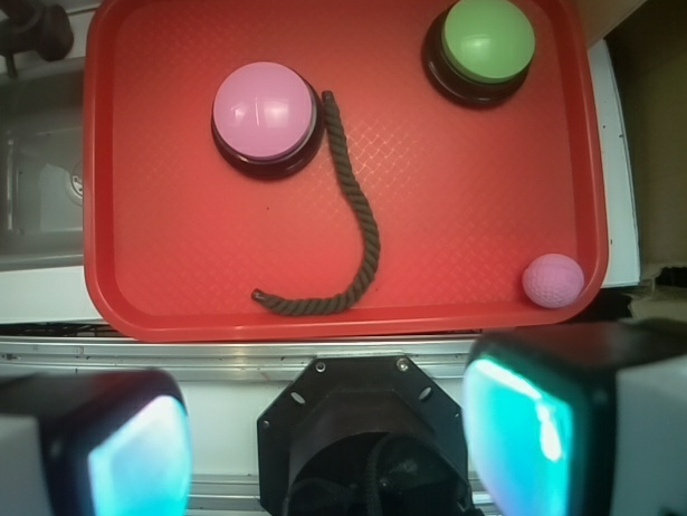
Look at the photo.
| measured depth of the small pink ball | 10.4 inches. |
| estimated depth of the red tray at (159, 244) | 11.3 inches. |
| d(the pink button at (265, 113), the surface at (193, 91)) | 3.2 inches. |
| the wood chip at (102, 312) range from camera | Not in the image. |
| Euclidean the green-topped button at (484, 46)–the surface at (590, 131) | 4.4 inches. |
| direct distance the surface at (222, 38)–the surface at (597, 95) | 12.9 inches. |
